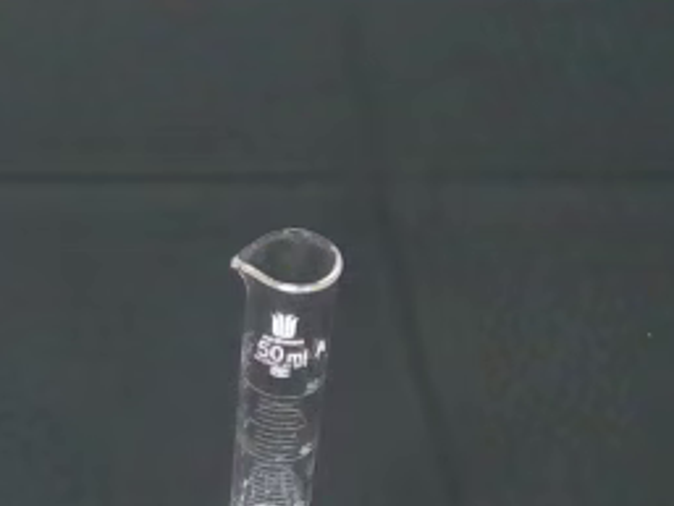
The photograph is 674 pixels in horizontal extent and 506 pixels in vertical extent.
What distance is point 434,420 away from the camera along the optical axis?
693 millimetres

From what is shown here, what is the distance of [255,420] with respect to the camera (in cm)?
49.2

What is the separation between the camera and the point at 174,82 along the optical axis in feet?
2.85

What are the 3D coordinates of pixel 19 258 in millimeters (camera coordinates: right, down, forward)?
(-149, 3, 745)

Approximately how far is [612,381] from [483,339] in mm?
58

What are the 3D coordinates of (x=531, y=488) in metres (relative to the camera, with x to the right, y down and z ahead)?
(0.078, 0.096, 0.669)

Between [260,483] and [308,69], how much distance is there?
414 mm

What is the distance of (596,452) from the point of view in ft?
2.26

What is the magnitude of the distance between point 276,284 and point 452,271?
1.059 feet

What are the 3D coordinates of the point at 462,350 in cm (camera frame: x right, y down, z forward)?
(5.6, 4.4, 72.8)

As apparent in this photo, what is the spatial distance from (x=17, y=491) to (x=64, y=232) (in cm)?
16.4

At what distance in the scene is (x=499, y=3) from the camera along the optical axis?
95.7 cm

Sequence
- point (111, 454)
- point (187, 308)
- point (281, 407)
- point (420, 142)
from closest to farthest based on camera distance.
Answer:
point (281, 407), point (111, 454), point (187, 308), point (420, 142)

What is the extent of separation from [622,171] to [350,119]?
0.14 meters

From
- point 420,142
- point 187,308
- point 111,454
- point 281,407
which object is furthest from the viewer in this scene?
point 420,142

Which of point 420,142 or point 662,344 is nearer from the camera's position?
point 662,344

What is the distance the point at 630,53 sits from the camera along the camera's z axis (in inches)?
36.52

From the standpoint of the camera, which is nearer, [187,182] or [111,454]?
[111,454]

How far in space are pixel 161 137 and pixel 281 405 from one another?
0.37 meters

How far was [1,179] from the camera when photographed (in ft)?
2.58

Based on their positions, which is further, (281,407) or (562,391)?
(562,391)

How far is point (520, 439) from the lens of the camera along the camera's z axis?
0.69 meters

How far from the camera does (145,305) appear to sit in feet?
2.39
